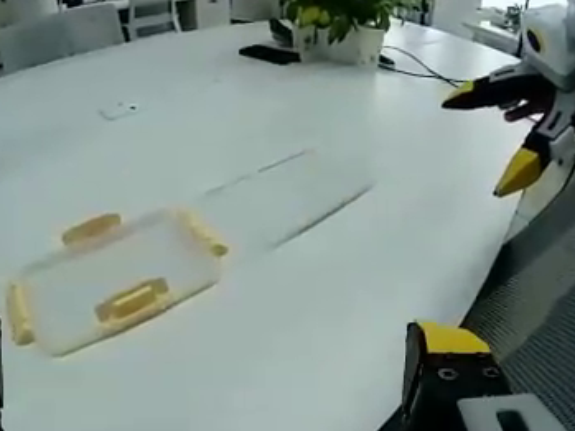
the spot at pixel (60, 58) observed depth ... 86.0cm
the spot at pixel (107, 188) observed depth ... 37.5cm
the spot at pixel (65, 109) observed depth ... 54.5cm
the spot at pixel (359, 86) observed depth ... 71.5cm
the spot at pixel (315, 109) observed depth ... 59.8cm
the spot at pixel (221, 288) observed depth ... 29.0cm
